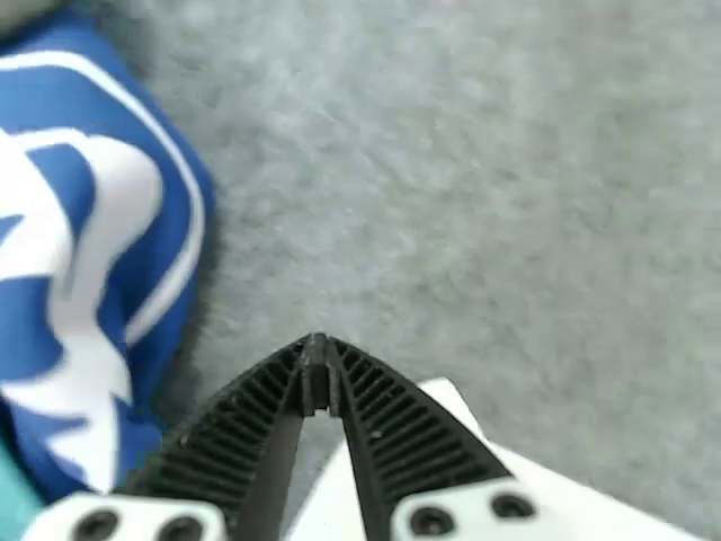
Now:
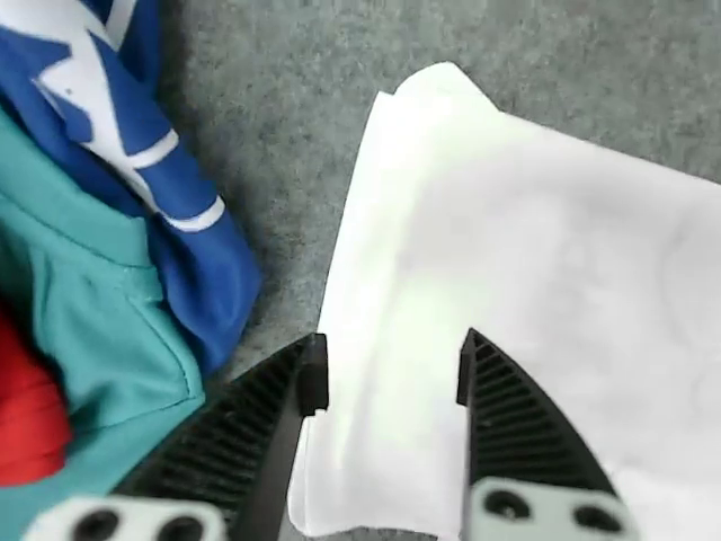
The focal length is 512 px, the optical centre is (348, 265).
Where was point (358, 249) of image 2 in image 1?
[324, 524]
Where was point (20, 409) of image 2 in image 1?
out of view
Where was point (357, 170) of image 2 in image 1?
[341, 452]
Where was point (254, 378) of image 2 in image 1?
on the gripper
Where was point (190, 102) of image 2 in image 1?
[199, 362]
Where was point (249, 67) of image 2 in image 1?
[264, 342]
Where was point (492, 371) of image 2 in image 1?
on the gripper
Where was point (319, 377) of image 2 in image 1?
on the gripper
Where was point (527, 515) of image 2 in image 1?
on the gripper
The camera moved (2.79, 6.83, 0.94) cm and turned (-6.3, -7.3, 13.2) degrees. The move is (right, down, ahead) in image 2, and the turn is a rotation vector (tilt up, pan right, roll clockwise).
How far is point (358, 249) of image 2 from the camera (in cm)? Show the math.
Match in image 1: (324, 524)
Lens distortion: small
With the camera's turn undone = (324, 524) rotated by (6.3, 7.3, -13.2) degrees = (440, 451)
Shift in y = 451 − 249 = 202 px
Pixels from centre = 451 − 265 = 186 px
Depth = (focal length × move down − pixels from centre × move ahead) / shift = (512 × 6.83 − 186 × 0.94) / 202 = (3496.96 − 174.84) / 202 = 3322.12 / 202 = 16.4 cm
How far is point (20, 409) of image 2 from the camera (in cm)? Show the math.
Match in image 1: out of view, so can't triangulate
Depth by eye ≈ 13.6 cm
